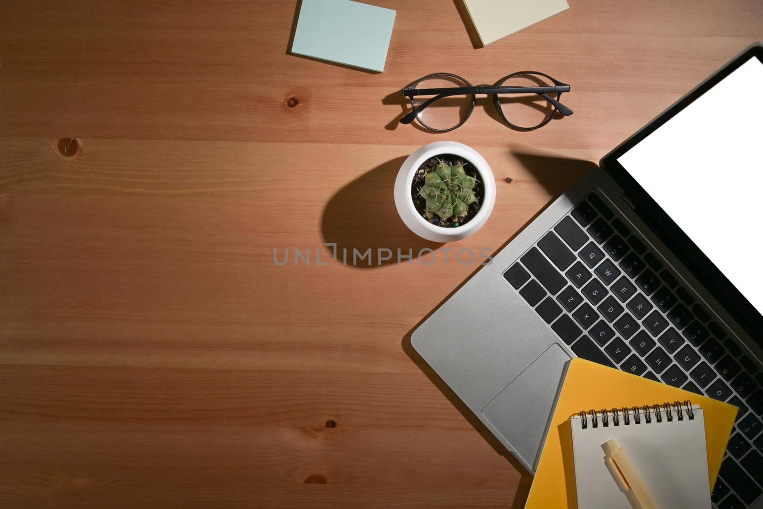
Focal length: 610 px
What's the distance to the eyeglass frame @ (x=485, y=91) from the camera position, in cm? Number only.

48.8

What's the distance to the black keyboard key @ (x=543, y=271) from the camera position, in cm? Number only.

48.4

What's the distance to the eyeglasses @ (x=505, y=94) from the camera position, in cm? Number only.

50.6

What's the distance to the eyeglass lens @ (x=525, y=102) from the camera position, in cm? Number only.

51.0

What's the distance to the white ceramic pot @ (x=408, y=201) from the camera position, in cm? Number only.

43.8

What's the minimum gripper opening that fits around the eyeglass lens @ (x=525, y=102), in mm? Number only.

48

